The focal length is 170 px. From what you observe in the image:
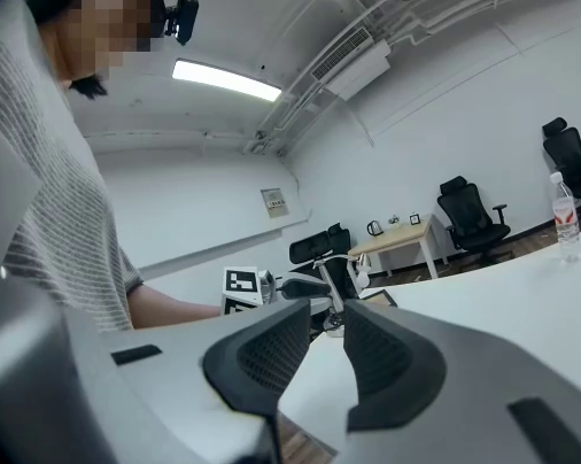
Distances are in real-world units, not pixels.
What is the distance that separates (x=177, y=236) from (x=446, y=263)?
11.680 ft

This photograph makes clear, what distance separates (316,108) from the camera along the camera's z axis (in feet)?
8.444

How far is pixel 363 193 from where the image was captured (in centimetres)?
252.8

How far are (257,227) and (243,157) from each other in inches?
53.37

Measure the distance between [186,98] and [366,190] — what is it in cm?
289.6

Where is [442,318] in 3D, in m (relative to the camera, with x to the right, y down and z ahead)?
(0.381, 0.239, 0.325)

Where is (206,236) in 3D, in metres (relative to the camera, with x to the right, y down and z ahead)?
(-1.167, 0.066, 2.358)

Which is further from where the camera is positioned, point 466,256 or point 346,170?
point 346,170

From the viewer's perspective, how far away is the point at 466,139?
4.118 ft

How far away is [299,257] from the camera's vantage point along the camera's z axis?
122.8 cm

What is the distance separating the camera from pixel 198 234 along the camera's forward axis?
2.300 m

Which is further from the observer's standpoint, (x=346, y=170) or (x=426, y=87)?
(x=346, y=170)

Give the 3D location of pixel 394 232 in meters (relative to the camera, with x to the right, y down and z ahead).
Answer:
(1.242, 0.023, 1.858)

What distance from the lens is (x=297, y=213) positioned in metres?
3.459

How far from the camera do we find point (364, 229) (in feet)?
8.724

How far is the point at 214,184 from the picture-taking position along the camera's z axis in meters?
2.611

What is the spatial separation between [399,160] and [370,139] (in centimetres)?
54.7

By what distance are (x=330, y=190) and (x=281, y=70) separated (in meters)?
2.086

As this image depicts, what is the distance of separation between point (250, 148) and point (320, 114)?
142.4cm

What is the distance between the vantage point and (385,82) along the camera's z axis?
1753 mm

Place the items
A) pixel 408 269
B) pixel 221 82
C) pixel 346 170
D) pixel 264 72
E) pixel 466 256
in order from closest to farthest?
pixel 221 82 → pixel 466 256 → pixel 264 72 → pixel 408 269 → pixel 346 170

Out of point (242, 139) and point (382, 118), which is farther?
point (242, 139)

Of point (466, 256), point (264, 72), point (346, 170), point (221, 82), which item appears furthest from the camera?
point (346, 170)
